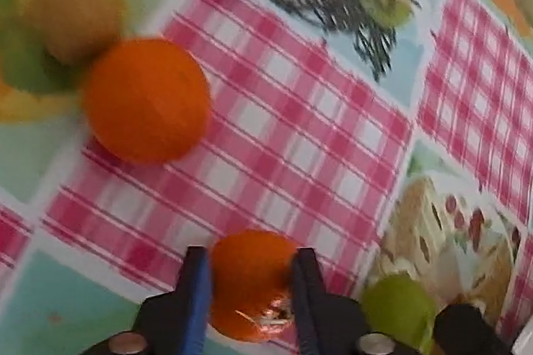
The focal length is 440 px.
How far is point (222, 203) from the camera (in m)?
0.162
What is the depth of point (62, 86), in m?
0.145
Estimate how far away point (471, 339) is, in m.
0.129
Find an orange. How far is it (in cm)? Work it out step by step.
Position in the image: (148, 93)
Edges: (82, 100), (210, 100)
Apparent span = 210 − 82 = 128 px
True span ≈ 3.9 cm
Distance from the camera = focal length × true span / apparent span = 440 × 3.9 / 128 = 13.4 cm
